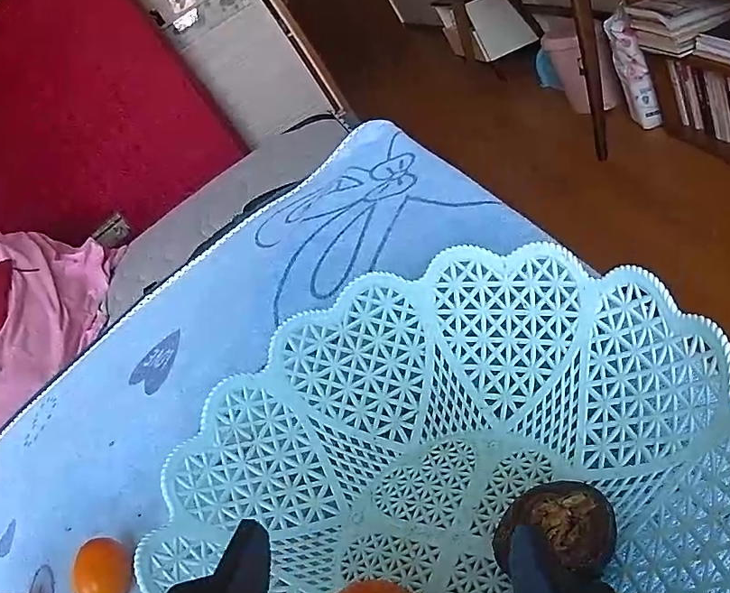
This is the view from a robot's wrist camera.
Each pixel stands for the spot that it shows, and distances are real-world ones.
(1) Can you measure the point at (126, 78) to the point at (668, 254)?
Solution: 2.70 m
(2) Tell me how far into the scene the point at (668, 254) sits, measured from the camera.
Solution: 1.21 m
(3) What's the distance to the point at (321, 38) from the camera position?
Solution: 4.86 m
